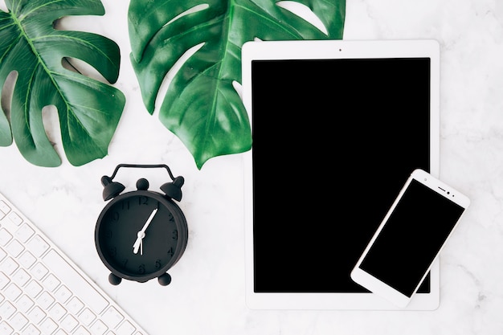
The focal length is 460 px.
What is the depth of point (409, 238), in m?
0.71
